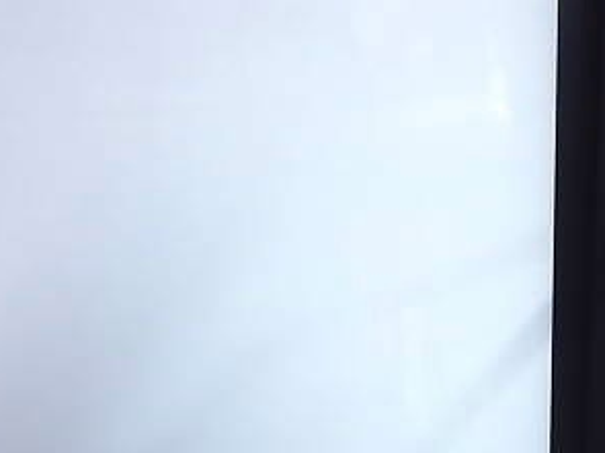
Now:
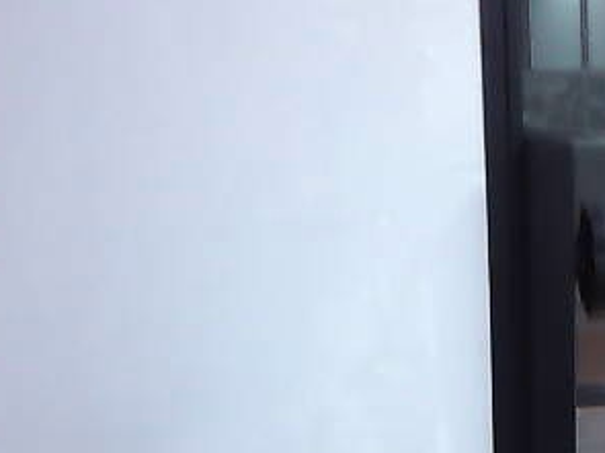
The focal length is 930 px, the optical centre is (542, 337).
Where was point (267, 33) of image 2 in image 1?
out of view
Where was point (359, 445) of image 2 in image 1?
out of view
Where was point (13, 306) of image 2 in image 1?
out of view
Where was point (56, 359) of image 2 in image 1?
out of view
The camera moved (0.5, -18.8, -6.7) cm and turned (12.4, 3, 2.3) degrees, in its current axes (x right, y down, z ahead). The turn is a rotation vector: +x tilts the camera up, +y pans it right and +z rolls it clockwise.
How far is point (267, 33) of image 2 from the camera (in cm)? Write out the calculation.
In image 1: out of view, so can't triangulate
Depth ≈ 37.2 cm
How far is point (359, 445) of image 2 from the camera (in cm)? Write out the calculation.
In image 1: out of view, so can't triangulate
Depth ≈ 42.1 cm
